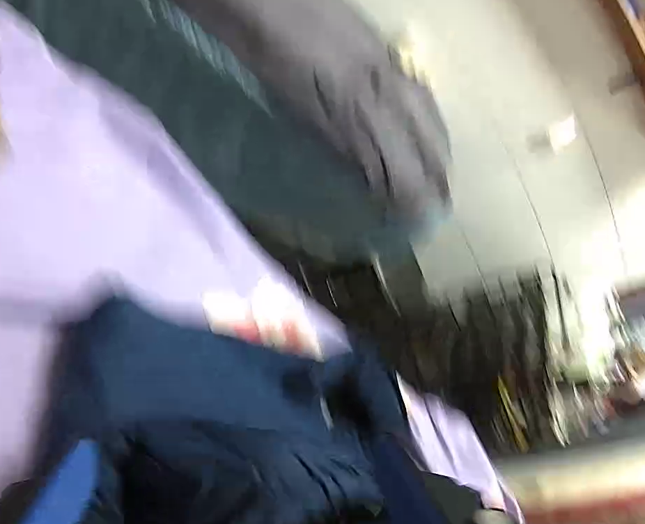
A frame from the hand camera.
Query: Estimate how far the spot at (142, 130) lies from the spot at (494, 274) in the physical scene. Use feet. No need to be exact.
Result: 5ft
Query: Estimate how far the spot at (472, 104) lies from the spot at (564, 490) in the physical scene. Use feet. No need to be exact.
Result: 7ft
Query: Estimate how far the spot at (512, 441) lies from the spot at (593, 229) in the physical scene. Use feet. No need to be exact.
Result: 3ft
Query: which is nearer, the spot at (494, 274) or the spot at (593, 229)
Result: the spot at (593, 229)
